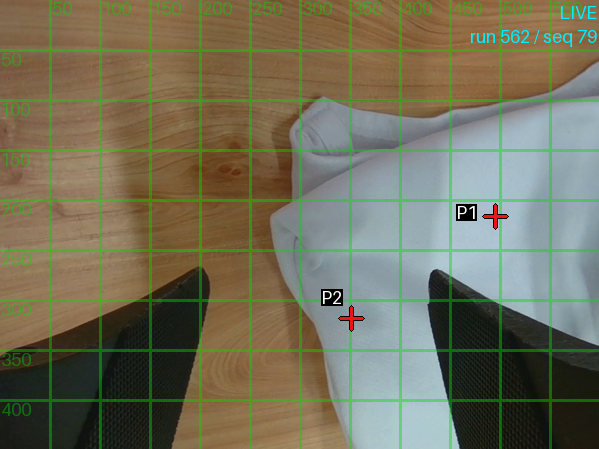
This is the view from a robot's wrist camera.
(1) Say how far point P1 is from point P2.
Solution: approximately 9.3 cm
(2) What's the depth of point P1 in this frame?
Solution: approximately 20.4 cm
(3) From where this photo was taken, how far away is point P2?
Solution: approximately 18.6 cm
